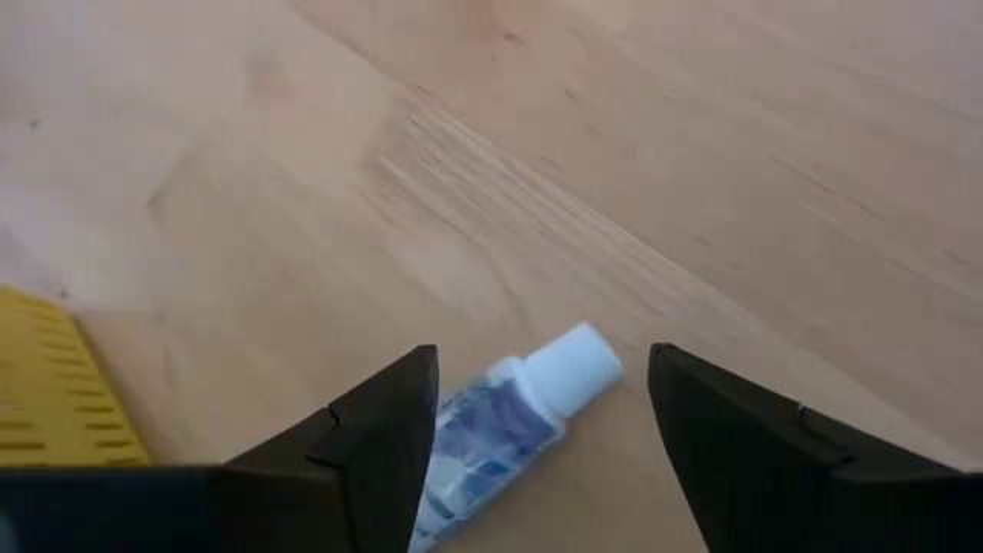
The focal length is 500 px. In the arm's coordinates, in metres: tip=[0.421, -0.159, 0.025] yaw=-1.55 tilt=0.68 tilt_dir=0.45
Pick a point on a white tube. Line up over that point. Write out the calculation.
White tube: pixel (515, 423)
Spot straight below the gripper: (547, 366)
Error right in the image: about -0.007 m
Error up in the image: about -0.012 m
Image right, in the arm's axes = (cos(yaw), sin(yaw)) = (cos(-1.55), sin(-1.55)) = (0.021, -1.000)
Image up, in the arm's axes = (-sin(yaw), cos(yaw)) = (1.000, 0.021)
Move = error right * image right + error up * image up = -0.007 * (0.021, -1.000) + (-0.012) * (1.000, 0.021) = (-0.012, 0.007) m
Target = tip + move = (0.421, -0.159) + (-0.012, 0.007) = (0.409, -0.152) m
Distance to move = sqrt((-0.012)^2 + 0.007^2) = 0.014 m
Lined up already (within 0.02 m)? 0.014 < 0.02, so yes
